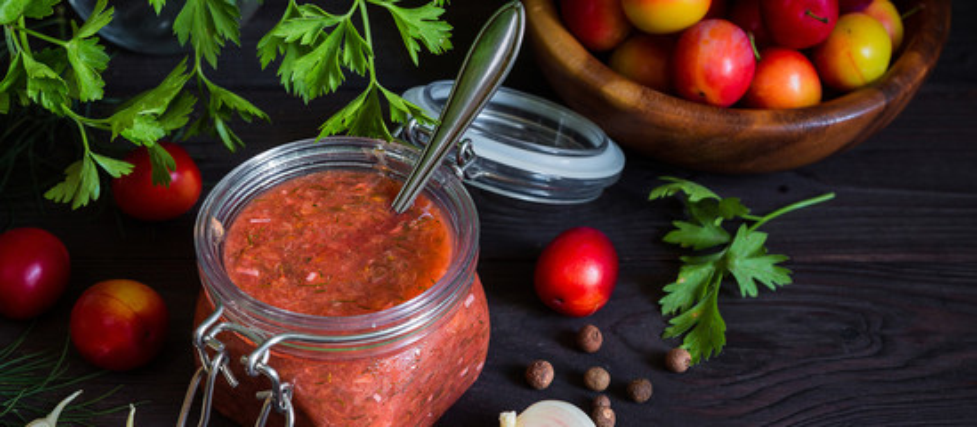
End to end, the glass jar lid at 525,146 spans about 0.088 m.
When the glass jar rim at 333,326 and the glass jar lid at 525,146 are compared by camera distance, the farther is the glass jar lid.
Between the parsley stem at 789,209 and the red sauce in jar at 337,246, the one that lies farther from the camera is the parsley stem.
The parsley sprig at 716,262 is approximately 0.051 m in width.
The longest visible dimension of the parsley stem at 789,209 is 0.036 m.
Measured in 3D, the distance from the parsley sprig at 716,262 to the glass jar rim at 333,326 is 0.171 m.
